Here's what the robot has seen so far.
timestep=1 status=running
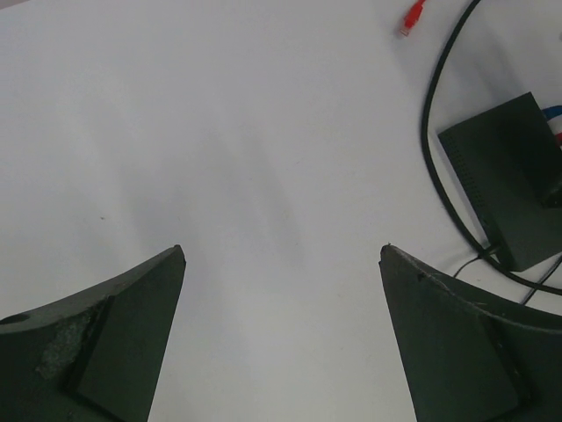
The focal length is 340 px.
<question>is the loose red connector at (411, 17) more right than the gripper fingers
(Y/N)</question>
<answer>Y</answer>
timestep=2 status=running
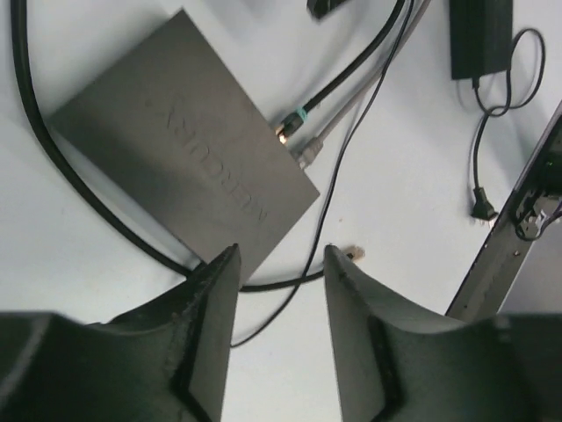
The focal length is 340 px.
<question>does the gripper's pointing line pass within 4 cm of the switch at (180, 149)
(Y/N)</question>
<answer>N</answer>
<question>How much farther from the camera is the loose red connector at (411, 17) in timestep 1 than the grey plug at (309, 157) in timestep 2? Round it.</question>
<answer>9 cm</answer>
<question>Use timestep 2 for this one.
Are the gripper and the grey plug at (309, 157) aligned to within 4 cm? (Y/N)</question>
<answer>N</answer>
